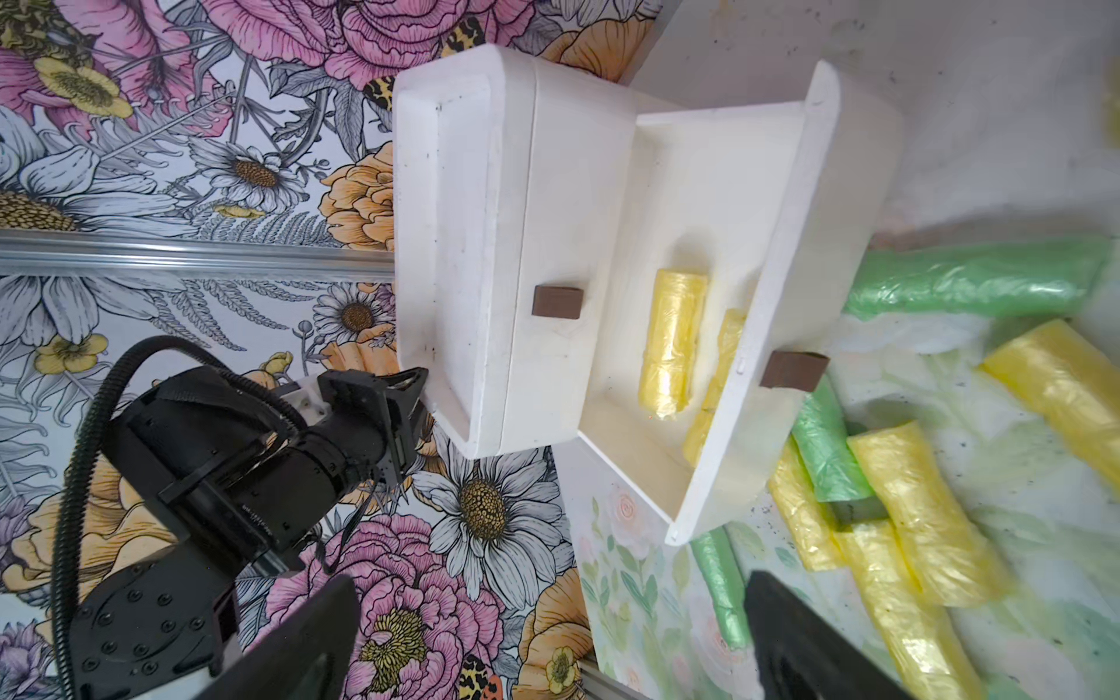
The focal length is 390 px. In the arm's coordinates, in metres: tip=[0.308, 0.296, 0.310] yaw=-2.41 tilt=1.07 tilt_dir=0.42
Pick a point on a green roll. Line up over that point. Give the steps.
Green roll: pixel (997, 280)
Going straight down, the gripper lands at: (979, 410)
Error right in the image: about 0.004 m
Error up in the image: about 0.072 m
Image right, in the arm's axes = (cos(yaw), sin(yaw)) = (cos(-2.41), sin(-2.41)) = (-0.744, -0.668)
Image up, in the arm's axes = (-sin(yaw), cos(yaw)) = (0.668, -0.744)
Move = error right * image right + error up * image up = 0.004 * (-0.744, -0.668) + 0.072 * (0.668, -0.744) = (0.045, -0.056) m
Goal = tip + move = (0.308, 0.296) + (0.045, -0.056) = (0.353, 0.240) m
Distance to move = sqrt(0.045^2 + (-0.056)^2) = 0.072 m
Already lined up (within 0.02 m)? 0.072 >= 0.02, so no
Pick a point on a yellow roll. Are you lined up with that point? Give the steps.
Yellow roll: pixel (962, 574)
Going straight down, the gripper lands at: (979, 410)
Error right in the image: about 0.013 m (measured parallel to the ground, though from here the point appears left of the landing spot)
Error up in the image: about -0.086 m
Image right, in the arm's axes = (cos(yaw), sin(yaw)) = (cos(-2.41), sin(-2.41)) = (-0.744, -0.668)
Image up, in the arm's axes = (-sin(yaw), cos(yaw)) = (0.668, -0.744)
Move = error right * image right + error up * image up = 0.013 * (-0.744, -0.668) + (-0.086) * (0.668, -0.744) = (-0.067, 0.055) m
Goal = tip + move = (0.308, 0.296) + (-0.067, 0.055) = (0.241, 0.351) m
Distance to move = sqrt((-0.067)^2 + 0.055^2) = 0.087 m
Lined up (within 0.02 m)? 0.087 >= 0.02, so no
